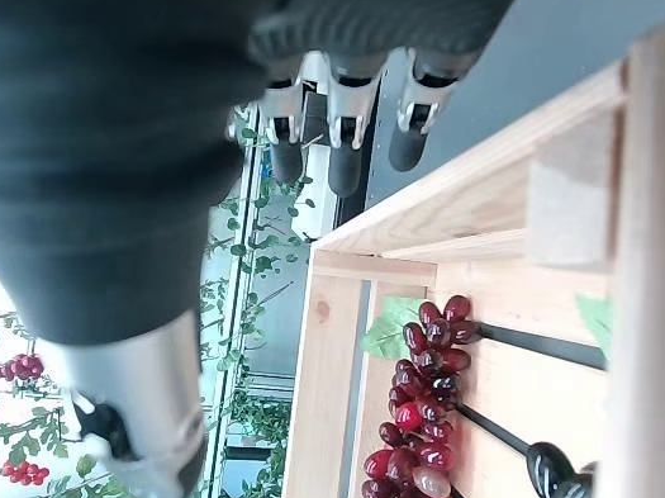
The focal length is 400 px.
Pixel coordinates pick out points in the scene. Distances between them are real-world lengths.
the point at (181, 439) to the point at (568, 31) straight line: 34.8 cm
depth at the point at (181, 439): 6.8 cm
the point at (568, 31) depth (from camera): 29.9 cm
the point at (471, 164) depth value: 11.4 cm
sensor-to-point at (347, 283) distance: 41.7 cm
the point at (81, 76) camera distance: 4.3 cm
